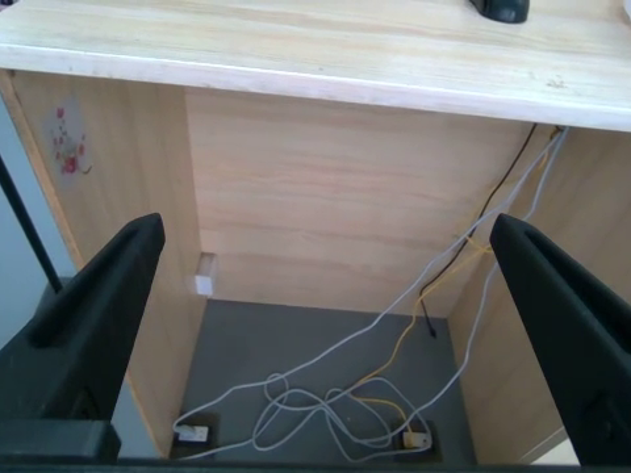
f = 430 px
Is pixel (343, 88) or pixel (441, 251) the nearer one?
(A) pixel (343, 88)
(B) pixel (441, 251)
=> (A) pixel (343, 88)
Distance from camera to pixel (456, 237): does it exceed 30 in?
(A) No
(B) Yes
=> (B) Yes
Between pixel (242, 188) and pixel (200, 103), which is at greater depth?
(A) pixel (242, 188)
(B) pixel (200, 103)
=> (A) pixel (242, 188)
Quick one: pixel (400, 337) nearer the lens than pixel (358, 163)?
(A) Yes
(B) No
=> (B) No
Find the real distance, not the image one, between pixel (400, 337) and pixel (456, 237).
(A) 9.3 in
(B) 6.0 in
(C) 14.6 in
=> (C) 14.6 in
